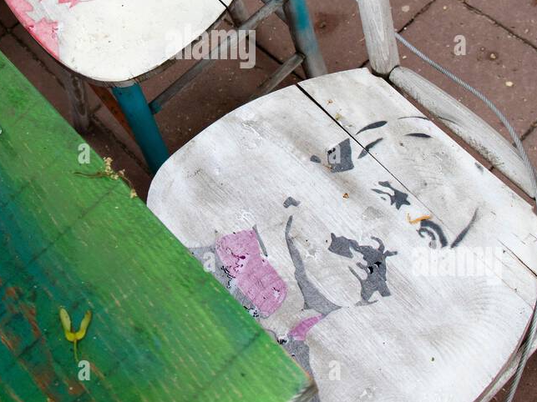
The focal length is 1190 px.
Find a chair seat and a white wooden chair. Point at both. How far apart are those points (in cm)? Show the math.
Chair seat: at (359, 242), depth ≈ 123.1 cm
White wooden chair: at (370, 150), depth ≈ 129.0 cm
Difference across the image ≈ 9.4 cm
Depth difference = 129.0 − 123.1 = 5.9 cm
Straight-line distance = √(difference across the image² + depth difference²) = √(9.4² + 5.9²) = 11.1 cm
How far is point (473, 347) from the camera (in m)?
1.149
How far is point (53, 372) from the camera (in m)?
1.023
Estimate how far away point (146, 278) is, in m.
1.053
